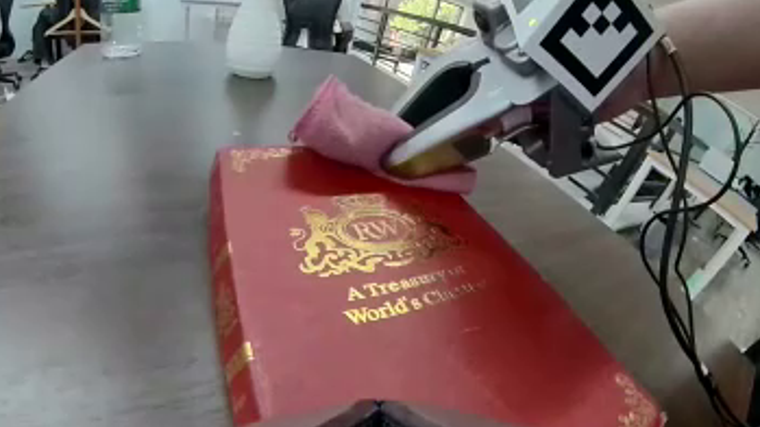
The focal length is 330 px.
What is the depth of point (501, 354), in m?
0.14
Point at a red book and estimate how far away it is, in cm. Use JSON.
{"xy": [353, 284], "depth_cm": 15.8}
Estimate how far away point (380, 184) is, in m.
0.24
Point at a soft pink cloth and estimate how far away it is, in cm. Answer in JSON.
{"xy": [338, 125], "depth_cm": 20.9}
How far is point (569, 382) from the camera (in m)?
0.14
